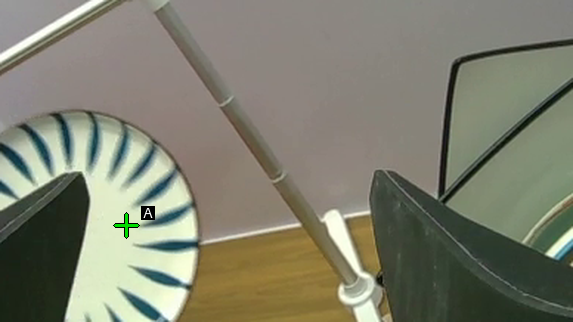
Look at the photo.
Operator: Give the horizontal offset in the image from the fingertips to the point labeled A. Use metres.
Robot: Left by 0.087 m.
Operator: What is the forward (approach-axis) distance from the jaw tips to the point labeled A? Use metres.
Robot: Approximately 0.139 m.
